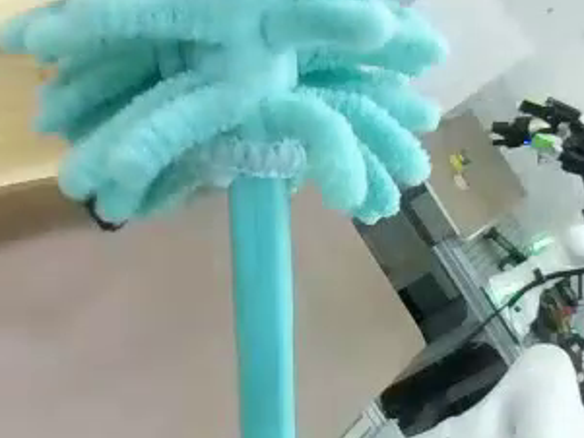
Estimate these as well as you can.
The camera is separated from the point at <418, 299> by 298 centimeters.
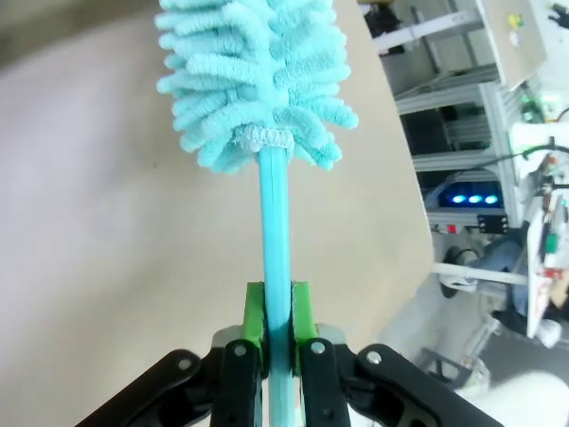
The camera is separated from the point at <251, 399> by 8 centimeters.
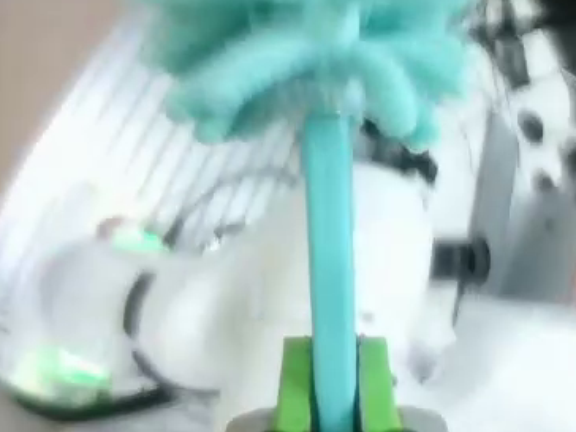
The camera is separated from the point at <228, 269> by 40 centimeters.
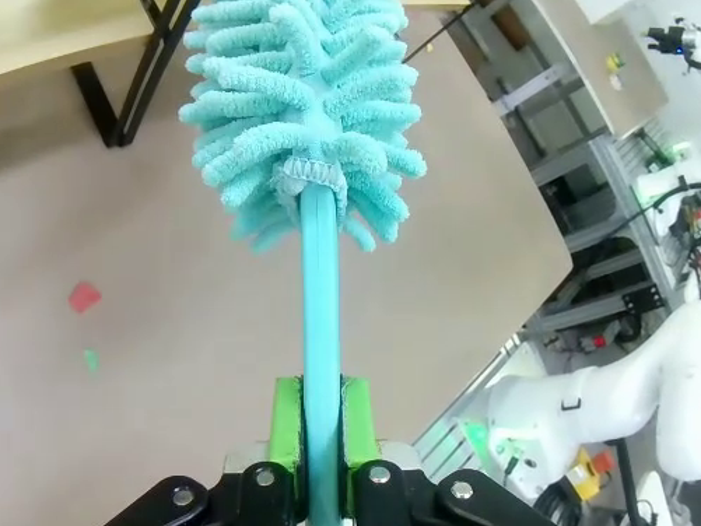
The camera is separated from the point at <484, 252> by 68 centimeters.
